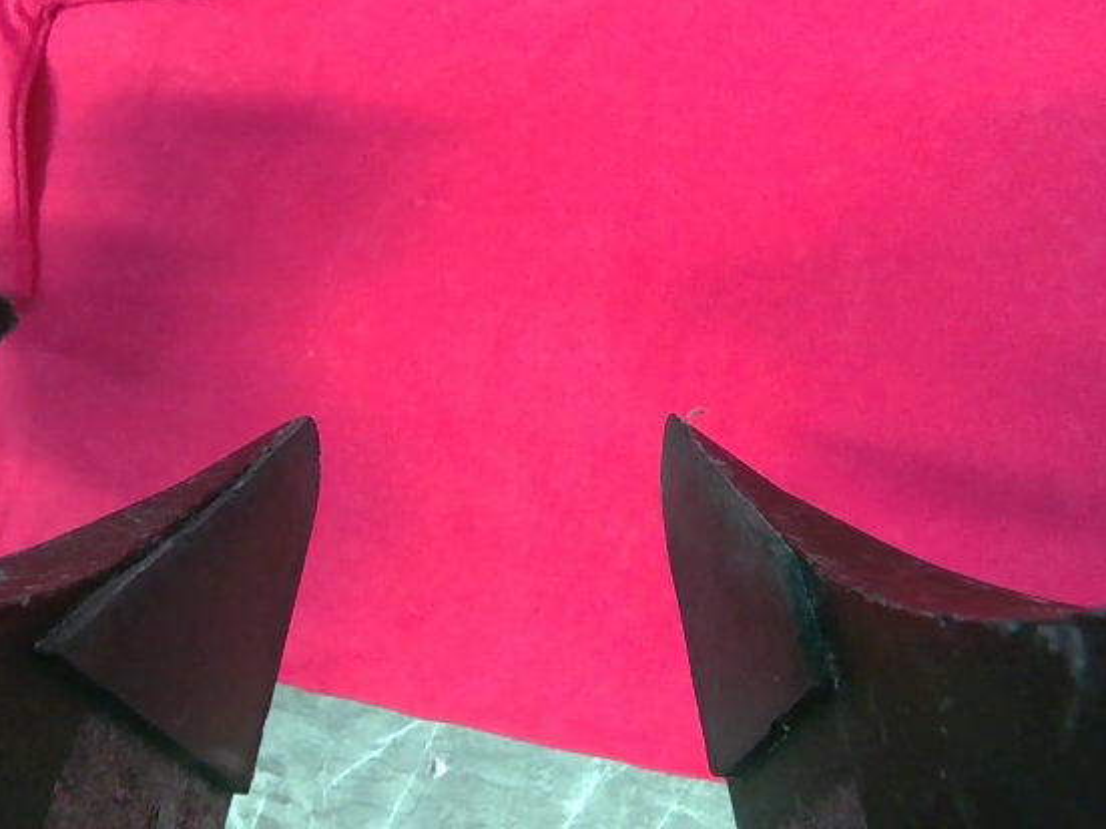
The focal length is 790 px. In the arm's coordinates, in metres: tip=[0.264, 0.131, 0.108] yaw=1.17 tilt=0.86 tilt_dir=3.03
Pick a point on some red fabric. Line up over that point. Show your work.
Red fabric: at (454, 197)
Spot straight below the gripper: (599, 385)
Gap right in the picture ≈ -0.047 m
Gap up in the picture ≈ 0.058 m
Picture right, in the arm's axes = (cos(yaw), sin(yaw)) = (cos(1.17), sin(1.17)) = (0.390, 0.921)
Picture up, in the arm's axes = (-sin(yaw), cos(yaw)) = (-0.921, 0.390)
Move = gap right · picture right + gap up · picture up = -0.047 · (0.390, 0.921) + 0.058 · (-0.921, 0.390) = (-0.072, -0.021) m
New position = tip + move = (0.264, 0.131) + (-0.072, -0.021) = (0.192, 0.110) m
Length of the move = √((-0.072)² + (-0.021)²) = 0.075 m
Lined up to begin with (within 0.02 m)? 0.075 ≥ 0.02, so no
